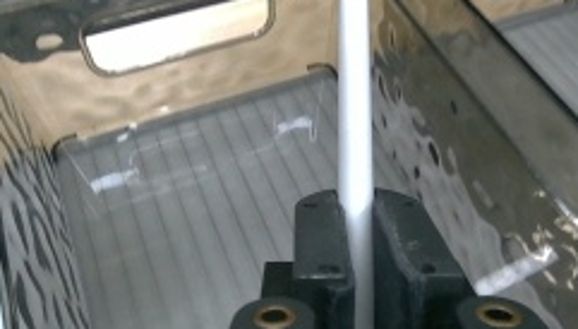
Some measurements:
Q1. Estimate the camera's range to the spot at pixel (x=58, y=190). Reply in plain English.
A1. 0.238 metres or so.

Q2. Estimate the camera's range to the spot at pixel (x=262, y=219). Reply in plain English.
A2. 0.231 metres or so.

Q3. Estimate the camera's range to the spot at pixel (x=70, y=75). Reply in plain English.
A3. 0.234 metres or so.

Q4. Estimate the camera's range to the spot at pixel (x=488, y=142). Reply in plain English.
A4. 0.176 metres or so.

